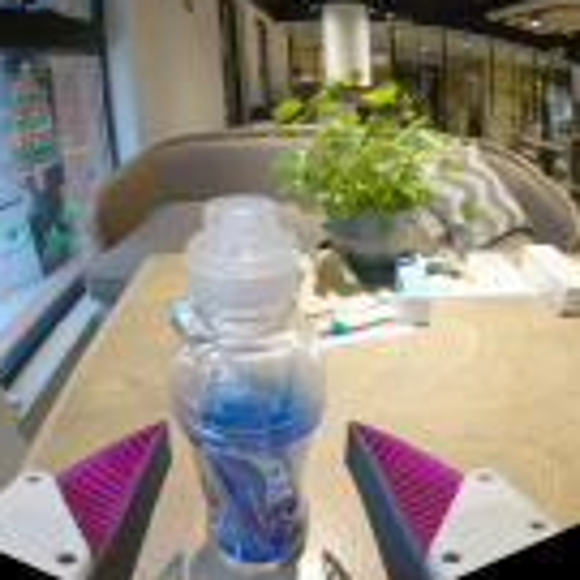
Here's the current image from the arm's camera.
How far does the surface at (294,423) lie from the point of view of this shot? Around 146 millimeters
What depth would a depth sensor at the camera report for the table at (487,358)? Around 406 millimeters
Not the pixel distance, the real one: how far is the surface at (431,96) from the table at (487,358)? Around 6418 millimeters
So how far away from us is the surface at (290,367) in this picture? Around 142 millimeters
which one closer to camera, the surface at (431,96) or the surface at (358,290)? The surface at (358,290)
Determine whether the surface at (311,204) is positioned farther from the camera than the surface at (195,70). No
